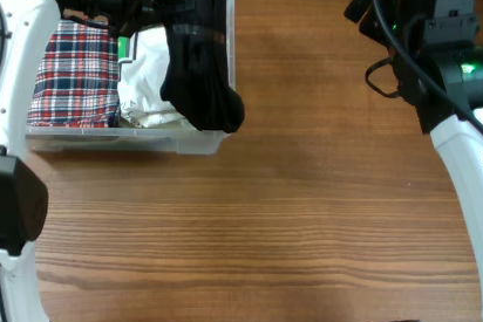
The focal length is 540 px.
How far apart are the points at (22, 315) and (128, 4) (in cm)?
38.7
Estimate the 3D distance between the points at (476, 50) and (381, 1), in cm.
16.6
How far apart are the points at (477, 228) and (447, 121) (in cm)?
9.2
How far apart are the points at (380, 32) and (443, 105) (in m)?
0.196
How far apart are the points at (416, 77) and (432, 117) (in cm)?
3.9
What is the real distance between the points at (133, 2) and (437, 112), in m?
0.358
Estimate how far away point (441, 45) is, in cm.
48.7
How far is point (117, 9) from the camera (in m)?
0.654
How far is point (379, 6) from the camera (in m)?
0.599
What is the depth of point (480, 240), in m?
0.439
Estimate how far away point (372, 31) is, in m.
0.615
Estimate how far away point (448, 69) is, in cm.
44.5
